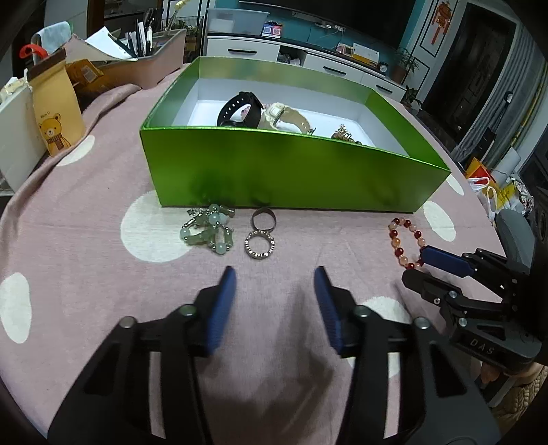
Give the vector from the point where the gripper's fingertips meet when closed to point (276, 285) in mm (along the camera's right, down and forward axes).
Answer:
(2, 13, 10)

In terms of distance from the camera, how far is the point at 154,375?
3.35 inches

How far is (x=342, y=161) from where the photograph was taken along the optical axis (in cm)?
14.0

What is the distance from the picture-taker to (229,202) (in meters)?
0.164

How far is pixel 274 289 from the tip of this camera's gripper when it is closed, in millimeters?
17

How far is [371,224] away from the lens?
0.631ft

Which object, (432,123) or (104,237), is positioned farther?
(432,123)

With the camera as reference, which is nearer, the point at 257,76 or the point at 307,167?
the point at 307,167

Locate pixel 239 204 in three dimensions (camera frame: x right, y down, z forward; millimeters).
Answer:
(-28, -10, 167)

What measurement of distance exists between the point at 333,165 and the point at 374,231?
3.46 inches

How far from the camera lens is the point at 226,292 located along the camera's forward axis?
0.096m

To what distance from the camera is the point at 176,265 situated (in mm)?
133

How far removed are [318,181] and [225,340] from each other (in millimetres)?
129

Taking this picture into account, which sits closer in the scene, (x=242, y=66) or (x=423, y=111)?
(x=242, y=66)

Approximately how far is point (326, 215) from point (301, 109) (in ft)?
0.681

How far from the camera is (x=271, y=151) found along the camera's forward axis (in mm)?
127

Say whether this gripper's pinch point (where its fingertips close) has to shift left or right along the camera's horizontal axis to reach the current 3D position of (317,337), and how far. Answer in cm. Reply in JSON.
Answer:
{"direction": "right", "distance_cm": 3.0}

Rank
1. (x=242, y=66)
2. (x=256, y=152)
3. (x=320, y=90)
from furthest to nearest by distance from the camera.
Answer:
(x=320, y=90) > (x=242, y=66) > (x=256, y=152)

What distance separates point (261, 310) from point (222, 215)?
76 millimetres

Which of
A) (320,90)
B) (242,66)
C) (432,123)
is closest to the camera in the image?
(242,66)

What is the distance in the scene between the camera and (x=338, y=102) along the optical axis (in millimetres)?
296

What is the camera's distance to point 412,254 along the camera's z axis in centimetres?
18.3

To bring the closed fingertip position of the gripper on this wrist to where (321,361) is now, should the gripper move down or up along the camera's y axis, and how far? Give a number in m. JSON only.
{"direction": "down", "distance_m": 0.061}

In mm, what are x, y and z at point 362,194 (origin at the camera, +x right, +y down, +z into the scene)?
(79, -20, 175)

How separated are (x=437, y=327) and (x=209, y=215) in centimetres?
23.2

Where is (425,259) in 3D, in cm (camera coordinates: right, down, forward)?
(15.0, 4.2, 16.5)

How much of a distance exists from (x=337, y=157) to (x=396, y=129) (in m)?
0.181
